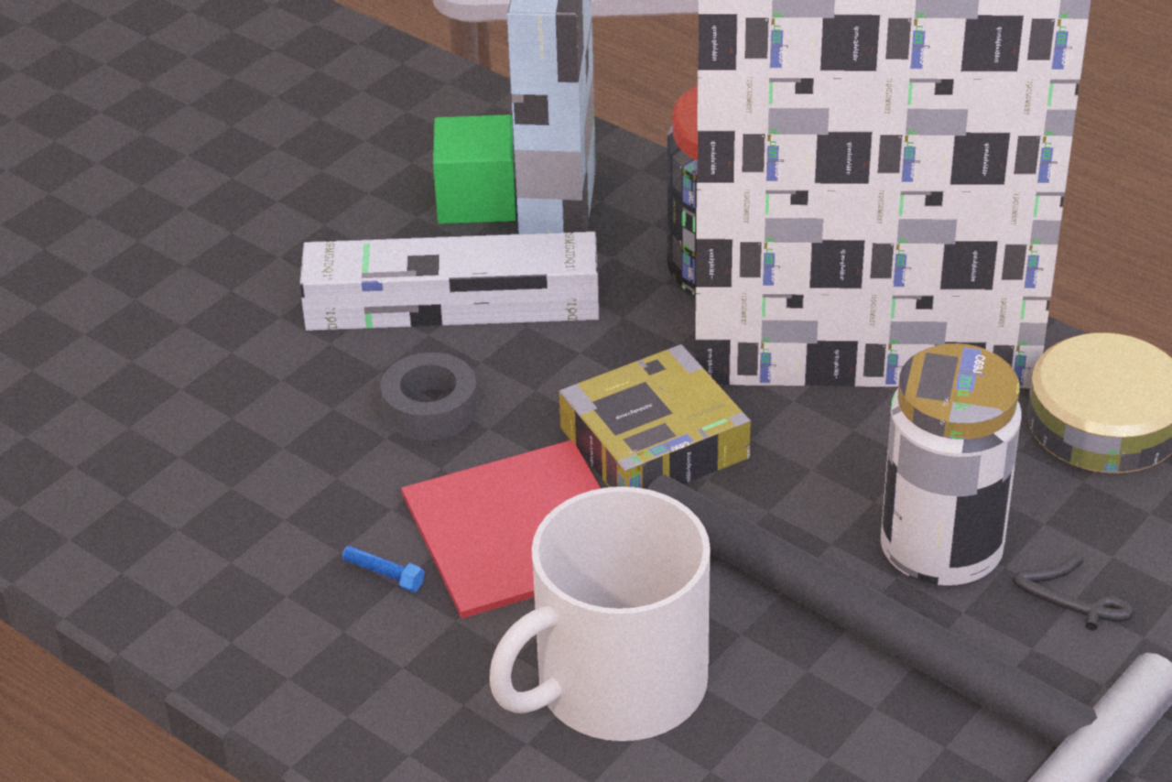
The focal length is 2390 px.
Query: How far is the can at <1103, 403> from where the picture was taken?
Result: 1.29 m
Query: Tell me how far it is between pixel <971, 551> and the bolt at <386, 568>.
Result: 0.30 m
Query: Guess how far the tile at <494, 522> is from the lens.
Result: 1.28 m
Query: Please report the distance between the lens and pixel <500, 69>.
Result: 3.13 m
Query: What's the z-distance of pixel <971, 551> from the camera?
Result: 1.22 m
